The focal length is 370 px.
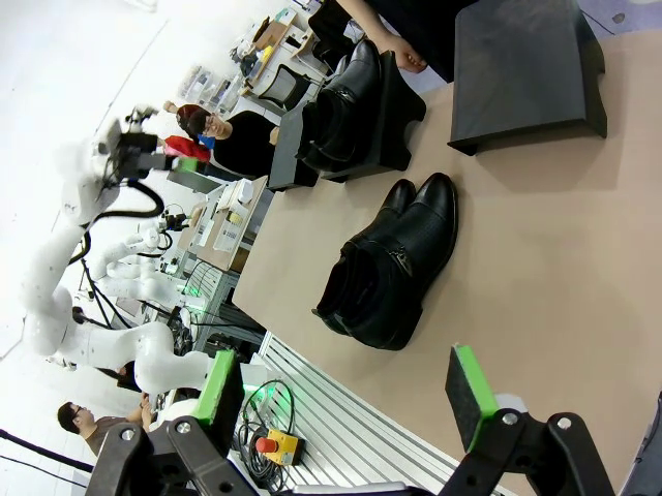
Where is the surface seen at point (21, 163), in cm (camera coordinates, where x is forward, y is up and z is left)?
(381.8, 128.4, 434.3)

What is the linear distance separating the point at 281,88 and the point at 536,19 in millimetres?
4325

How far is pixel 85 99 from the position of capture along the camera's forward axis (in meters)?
4.32

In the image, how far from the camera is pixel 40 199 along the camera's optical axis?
4.02 m

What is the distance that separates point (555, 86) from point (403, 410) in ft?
1.45

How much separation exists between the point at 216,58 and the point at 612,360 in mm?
6561

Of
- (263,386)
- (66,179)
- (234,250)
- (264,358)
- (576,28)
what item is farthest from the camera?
(234,250)

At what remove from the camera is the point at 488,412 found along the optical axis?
10.6cm

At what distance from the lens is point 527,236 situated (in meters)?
0.40

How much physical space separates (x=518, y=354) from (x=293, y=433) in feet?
2.26

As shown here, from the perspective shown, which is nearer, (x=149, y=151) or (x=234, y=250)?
(x=149, y=151)

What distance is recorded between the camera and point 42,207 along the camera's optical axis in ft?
13.25

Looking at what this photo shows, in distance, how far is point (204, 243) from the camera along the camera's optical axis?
9.328 ft

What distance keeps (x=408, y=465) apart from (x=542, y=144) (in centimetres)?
54.1

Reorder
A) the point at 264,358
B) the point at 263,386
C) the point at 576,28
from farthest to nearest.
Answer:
1. the point at 264,358
2. the point at 263,386
3. the point at 576,28

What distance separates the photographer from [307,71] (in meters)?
4.81

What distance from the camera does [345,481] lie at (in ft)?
2.14

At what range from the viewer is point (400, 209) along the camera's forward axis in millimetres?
575

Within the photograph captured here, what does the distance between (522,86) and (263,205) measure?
190.9 centimetres

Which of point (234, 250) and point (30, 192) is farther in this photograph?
point (30, 192)

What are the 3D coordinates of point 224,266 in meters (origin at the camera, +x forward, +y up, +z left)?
(2.116, -0.061, 0.621)

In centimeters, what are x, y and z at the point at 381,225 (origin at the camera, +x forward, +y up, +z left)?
(54.9, 4.4, -7.3)

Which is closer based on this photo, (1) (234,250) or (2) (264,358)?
(2) (264,358)
